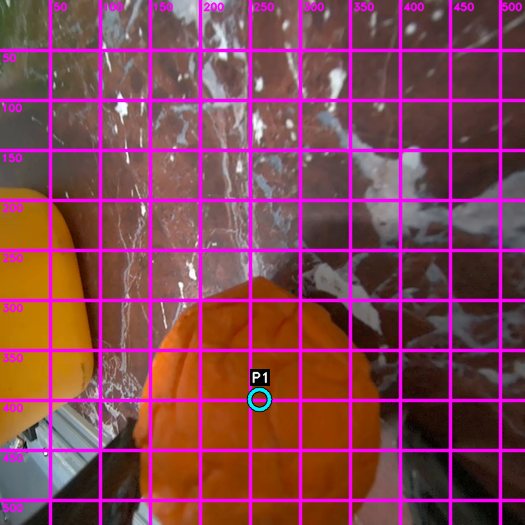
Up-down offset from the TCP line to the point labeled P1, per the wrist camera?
In the wrist camera image, the vertical offset of the point labeled P1 from the gripper's pointing line is 2.8 cm up.
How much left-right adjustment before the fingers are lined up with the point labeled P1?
Laterally, the point labeled P1 lies away from the gripper tips by 0.3 cm left.
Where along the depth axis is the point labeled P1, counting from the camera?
The camera sees the point labeled P1 at a depth of 7.2 cm.
